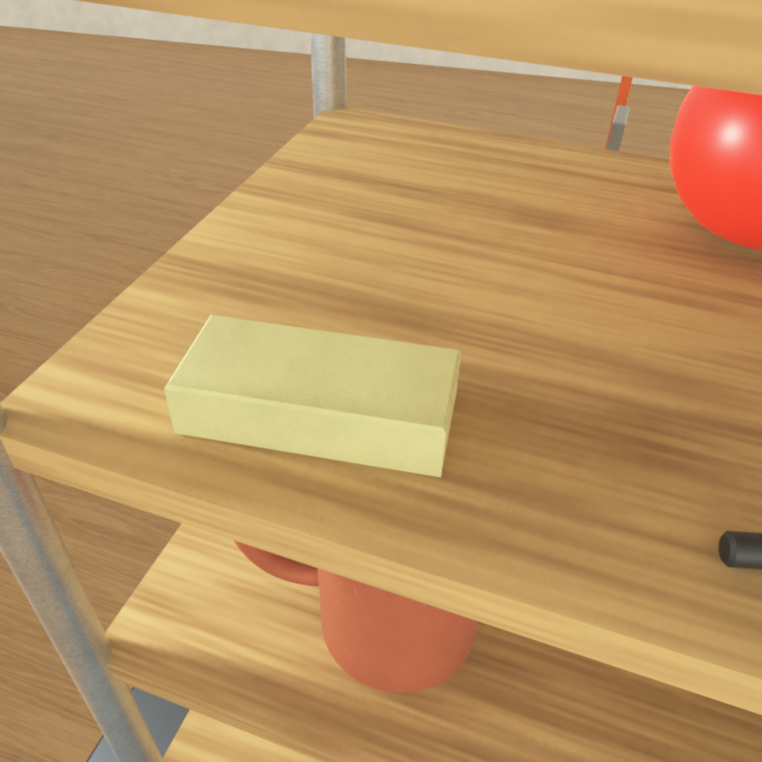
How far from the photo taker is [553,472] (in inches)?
7.81

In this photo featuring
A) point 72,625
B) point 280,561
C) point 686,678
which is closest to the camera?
point 686,678

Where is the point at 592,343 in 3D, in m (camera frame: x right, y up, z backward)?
(0.070, 0.012, -0.241)

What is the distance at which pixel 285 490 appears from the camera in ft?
0.629

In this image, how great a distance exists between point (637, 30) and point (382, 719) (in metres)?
0.258

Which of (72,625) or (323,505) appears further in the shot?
(72,625)

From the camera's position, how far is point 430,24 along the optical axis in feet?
0.310

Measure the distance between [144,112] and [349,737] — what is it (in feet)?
10.813

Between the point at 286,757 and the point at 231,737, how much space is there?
0.032 m

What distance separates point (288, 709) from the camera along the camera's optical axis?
0.280 metres

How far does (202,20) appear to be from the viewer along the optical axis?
12.261 ft

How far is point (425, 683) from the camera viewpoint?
0.284 meters

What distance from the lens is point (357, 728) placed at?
0.275m

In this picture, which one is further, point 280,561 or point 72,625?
point 280,561

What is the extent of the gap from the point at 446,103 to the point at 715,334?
10.762 feet

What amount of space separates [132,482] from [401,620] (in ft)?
0.351

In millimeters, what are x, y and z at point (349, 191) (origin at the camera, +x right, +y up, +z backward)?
(-14, 82, -316)

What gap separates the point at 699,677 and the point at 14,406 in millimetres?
195

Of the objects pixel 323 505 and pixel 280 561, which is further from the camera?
pixel 280 561

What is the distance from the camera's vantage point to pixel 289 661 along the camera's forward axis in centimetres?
29.4

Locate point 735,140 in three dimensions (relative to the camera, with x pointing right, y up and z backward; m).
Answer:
(0.120, 0.081, -0.246)

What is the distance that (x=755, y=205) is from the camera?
25.1 cm

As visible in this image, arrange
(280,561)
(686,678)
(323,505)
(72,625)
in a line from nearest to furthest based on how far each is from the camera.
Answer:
1. (686,678)
2. (323,505)
3. (72,625)
4. (280,561)
